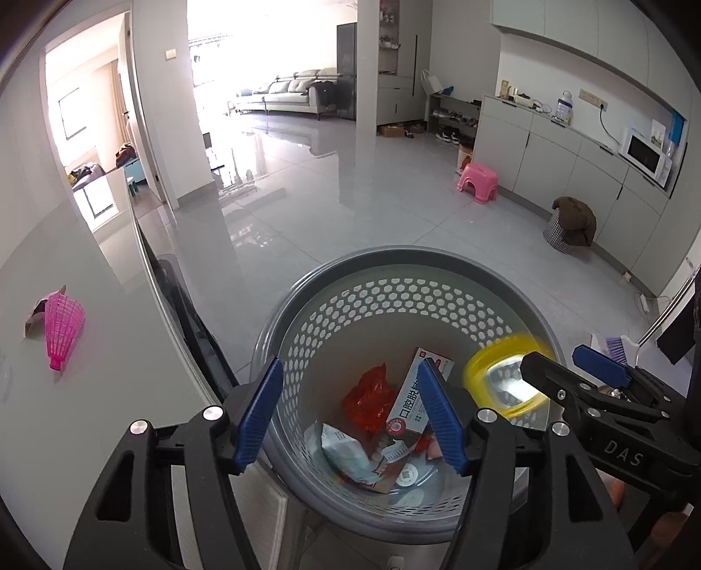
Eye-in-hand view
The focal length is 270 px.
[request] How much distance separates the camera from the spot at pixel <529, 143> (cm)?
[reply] around 148.3 cm
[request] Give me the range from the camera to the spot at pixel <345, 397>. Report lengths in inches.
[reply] around 13.8 in
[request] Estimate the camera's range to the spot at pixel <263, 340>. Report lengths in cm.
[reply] around 19.4 cm
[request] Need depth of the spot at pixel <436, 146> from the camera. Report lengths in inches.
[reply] around 110.8 in
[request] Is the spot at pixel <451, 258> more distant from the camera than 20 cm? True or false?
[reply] true
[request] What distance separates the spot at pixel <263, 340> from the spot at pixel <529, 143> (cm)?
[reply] around 226.1 cm
